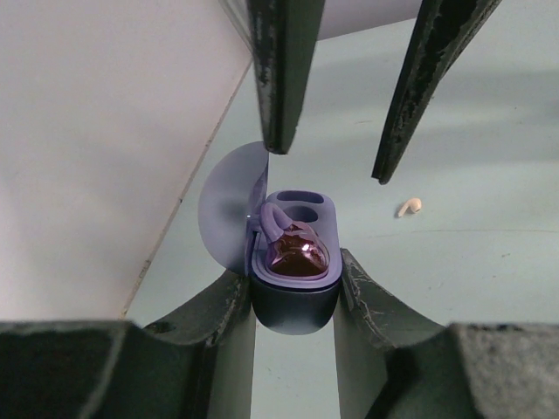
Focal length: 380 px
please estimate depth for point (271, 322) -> 113 millimetres.
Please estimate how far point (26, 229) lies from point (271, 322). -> 524 millimetres.
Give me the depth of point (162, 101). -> 690 millimetres.
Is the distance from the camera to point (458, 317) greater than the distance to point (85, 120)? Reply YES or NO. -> NO.
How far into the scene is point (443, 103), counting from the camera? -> 519 millimetres.
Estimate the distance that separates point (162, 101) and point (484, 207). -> 556 millimetres.
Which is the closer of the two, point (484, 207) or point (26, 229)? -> Point (484, 207).
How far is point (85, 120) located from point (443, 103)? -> 526 millimetres.
